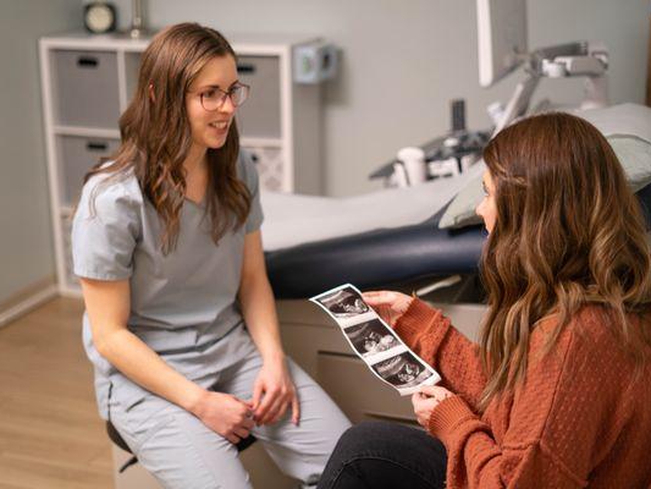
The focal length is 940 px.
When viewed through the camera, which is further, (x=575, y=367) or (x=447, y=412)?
(x=447, y=412)

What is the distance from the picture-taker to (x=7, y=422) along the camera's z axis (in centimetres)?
251

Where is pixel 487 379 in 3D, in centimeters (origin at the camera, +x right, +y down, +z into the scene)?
(24, 20, 139)

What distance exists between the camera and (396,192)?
2.40 m

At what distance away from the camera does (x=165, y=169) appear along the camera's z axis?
1682 mm

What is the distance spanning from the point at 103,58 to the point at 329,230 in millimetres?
1512

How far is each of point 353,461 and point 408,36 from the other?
209 centimetres

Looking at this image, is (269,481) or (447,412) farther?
(269,481)

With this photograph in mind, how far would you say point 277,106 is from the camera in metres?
3.16

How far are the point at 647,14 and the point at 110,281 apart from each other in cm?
210

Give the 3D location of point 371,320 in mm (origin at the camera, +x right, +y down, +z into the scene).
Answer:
(79, 130, 1604)

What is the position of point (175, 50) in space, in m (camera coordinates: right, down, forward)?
(-0.26, -0.34, 1.65)

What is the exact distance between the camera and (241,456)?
185 centimetres

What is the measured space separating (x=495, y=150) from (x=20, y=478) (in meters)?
1.52

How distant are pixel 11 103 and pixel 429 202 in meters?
1.64

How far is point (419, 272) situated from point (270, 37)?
171cm

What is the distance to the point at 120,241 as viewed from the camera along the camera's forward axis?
1.65 m

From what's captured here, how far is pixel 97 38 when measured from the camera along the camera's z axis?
324 cm

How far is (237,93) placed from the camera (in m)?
1.73

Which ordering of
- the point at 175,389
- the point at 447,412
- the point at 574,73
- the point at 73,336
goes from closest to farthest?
the point at 447,412 → the point at 175,389 → the point at 574,73 → the point at 73,336

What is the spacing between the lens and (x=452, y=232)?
1807mm

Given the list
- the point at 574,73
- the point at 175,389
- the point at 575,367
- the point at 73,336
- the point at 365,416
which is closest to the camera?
the point at 575,367
